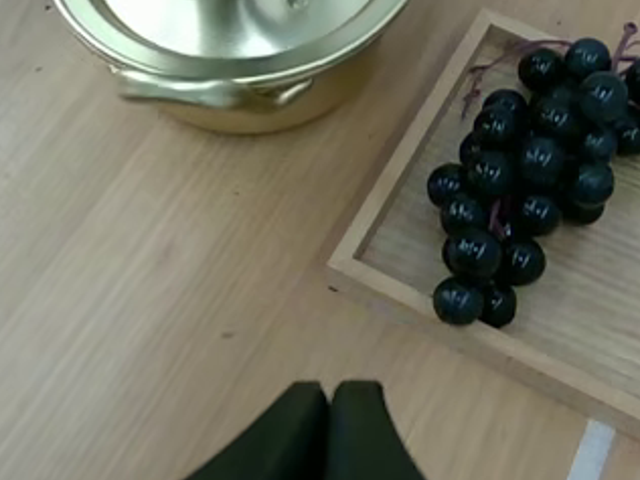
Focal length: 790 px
[INFO] front-most of the spot at column 106, row 284, the grapes at column 549, row 165: The grapes at column 549, row 165
[INFO] d(the grapes at column 549, row 165, the spot at column 175, row 65): 6 inches
[INFO] Euclidean the spot at column 173, row 169–the spot at column 156, row 47: 3 inches
